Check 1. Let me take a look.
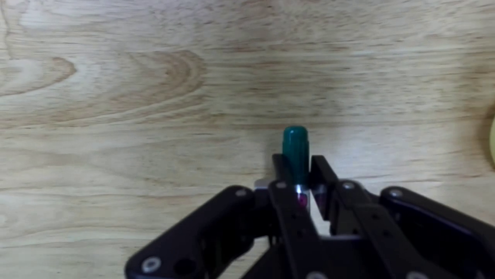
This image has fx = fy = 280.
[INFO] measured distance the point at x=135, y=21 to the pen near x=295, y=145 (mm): 140
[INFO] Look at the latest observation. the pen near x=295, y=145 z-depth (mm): 171
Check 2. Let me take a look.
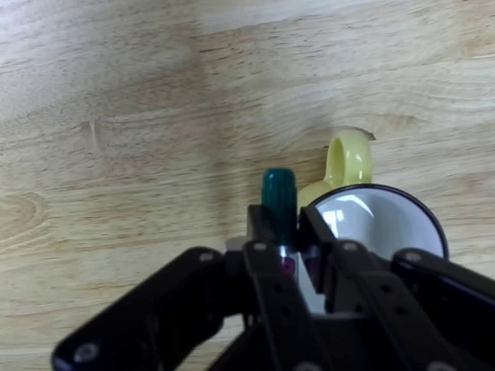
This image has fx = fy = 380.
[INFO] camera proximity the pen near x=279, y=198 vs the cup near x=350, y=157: pen
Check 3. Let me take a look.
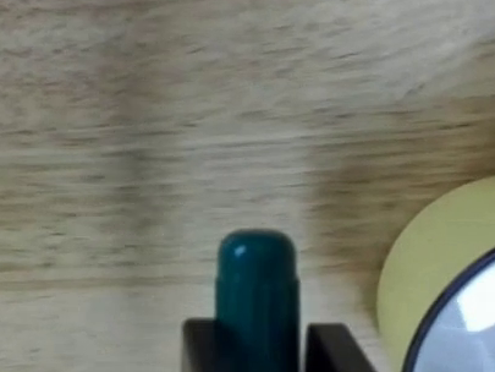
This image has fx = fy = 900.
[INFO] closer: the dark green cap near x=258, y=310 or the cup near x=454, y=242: dark green cap
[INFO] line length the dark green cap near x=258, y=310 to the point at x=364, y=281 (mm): 158
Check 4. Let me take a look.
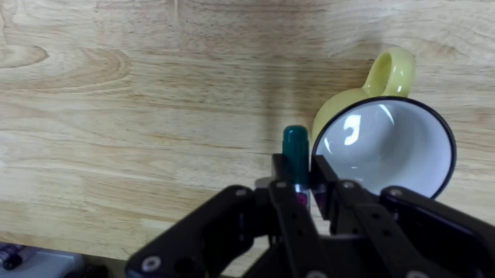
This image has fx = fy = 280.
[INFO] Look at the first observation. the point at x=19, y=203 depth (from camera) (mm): 232
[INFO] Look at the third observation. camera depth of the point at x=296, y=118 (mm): 312
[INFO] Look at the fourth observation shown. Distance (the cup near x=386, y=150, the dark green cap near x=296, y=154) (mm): 150
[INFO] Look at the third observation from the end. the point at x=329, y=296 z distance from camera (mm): 132
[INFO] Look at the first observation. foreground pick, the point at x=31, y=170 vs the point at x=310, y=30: point at x=310, y=30
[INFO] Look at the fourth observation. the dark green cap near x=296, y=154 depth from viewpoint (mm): 168
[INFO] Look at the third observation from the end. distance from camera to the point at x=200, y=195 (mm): 312
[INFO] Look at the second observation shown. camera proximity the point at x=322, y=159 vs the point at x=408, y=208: point at x=408, y=208
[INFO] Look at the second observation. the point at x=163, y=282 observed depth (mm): 106
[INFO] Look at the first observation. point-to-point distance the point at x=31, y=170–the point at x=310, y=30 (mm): 238
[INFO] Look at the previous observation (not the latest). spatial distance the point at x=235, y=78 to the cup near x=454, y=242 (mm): 94
